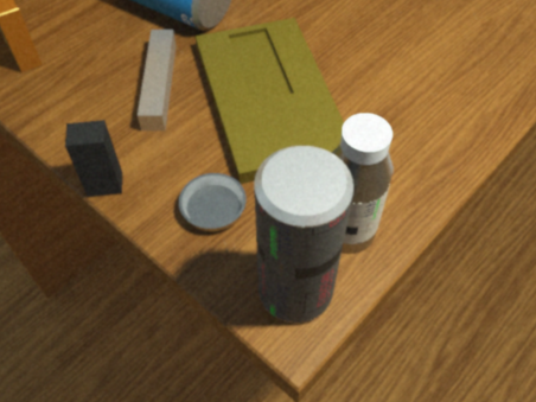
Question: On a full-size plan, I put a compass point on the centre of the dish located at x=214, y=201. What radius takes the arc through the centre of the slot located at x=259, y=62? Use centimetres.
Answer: 15.1cm

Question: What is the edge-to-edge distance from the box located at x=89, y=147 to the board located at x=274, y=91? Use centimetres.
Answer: 8.8cm

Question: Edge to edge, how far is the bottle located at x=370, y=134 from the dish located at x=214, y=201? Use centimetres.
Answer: 5.8cm

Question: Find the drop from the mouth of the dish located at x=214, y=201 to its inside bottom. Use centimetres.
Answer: 0.9cm

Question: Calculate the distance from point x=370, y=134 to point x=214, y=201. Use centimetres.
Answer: 15.4cm

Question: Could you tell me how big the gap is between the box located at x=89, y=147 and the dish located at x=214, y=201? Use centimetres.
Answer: 4.9cm

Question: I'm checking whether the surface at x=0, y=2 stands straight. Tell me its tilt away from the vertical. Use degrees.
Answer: 90°

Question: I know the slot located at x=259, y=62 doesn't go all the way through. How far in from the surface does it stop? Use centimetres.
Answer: 0.5cm

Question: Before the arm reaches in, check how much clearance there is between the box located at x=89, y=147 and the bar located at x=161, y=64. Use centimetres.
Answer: 4.5cm

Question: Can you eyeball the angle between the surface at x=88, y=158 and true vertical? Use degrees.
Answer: 0°

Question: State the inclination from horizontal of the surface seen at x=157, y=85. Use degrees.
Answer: 0°

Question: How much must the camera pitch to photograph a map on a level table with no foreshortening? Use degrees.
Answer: 34°

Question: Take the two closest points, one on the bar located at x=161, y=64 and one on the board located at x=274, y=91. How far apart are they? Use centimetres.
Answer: 2.0cm

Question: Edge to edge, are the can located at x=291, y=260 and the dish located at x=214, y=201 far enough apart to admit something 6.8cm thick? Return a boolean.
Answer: False

